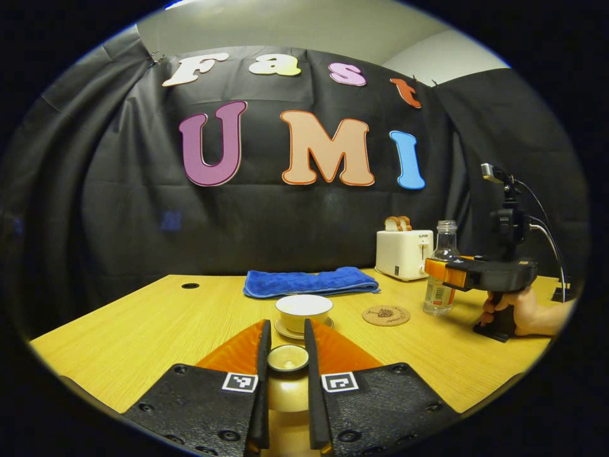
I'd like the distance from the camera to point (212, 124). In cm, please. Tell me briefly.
Relative to the camera, point (212, 124) sits at a depth of 54.1 cm.
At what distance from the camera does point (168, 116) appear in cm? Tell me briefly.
Point (168, 116) appears at a camera distance of 54.2 cm.
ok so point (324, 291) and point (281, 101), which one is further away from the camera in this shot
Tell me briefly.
Between point (324, 291) and point (281, 101), the object deeper in the scene is point (281, 101).
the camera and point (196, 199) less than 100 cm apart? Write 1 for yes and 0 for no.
1
